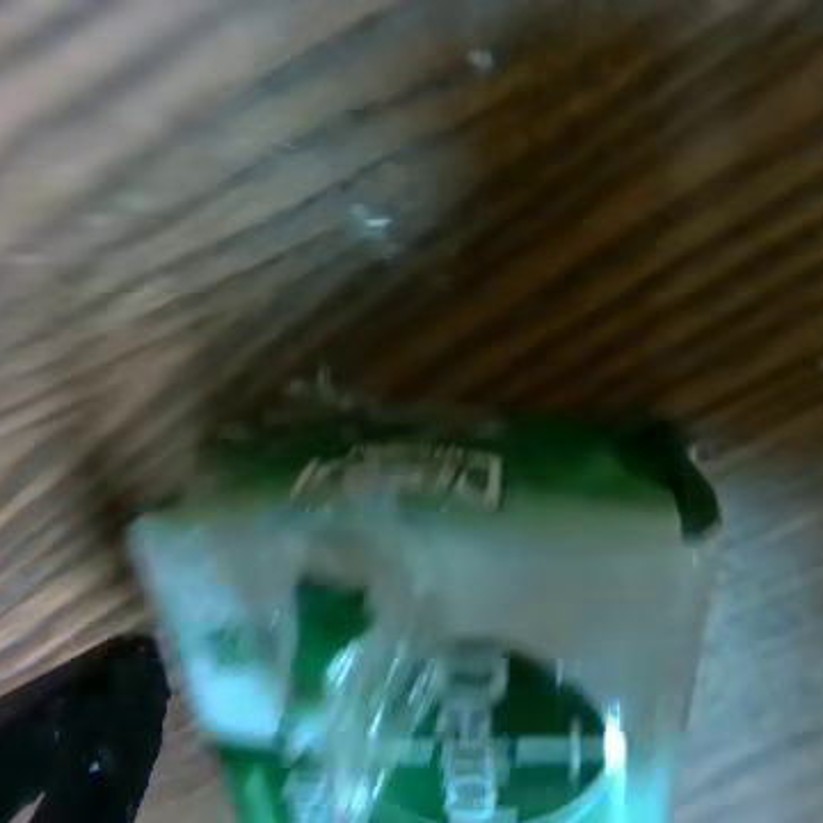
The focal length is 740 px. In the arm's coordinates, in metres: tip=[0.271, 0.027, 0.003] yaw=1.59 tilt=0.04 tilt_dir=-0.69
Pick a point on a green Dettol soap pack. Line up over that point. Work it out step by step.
Green Dettol soap pack: at (426, 574)
Spot straight below the gripper: (501, 680)
Gap right in the image ≈ -0.006 m
Gap up in the image ≈ 0.029 m
Image right, in the arm's axes = (cos(yaw), sin(yaw)) = (cos(1.59), sin(1.59)) = (-0.019, 1.000)
Image up, in the arm's axes = (-sin(yaw), cos(yaw)) = (-1.000, -0.019)
Move = gap right · image right + gap up · image up = -0.006 · (-0.019, 1.000) + 0.029 · (-1.000, -0.019) = (-0.029, -0.007) m
Target = tip + move = (0.271, 0.027) + (-0.029, -0.007) = (0.242, 0.020) m
Distance to move = √((-0.029)² + (-0.007)²) = 0.030 m
Lined up before moving (within 0.02 m)? 0.030 ≥ 0.02, so no
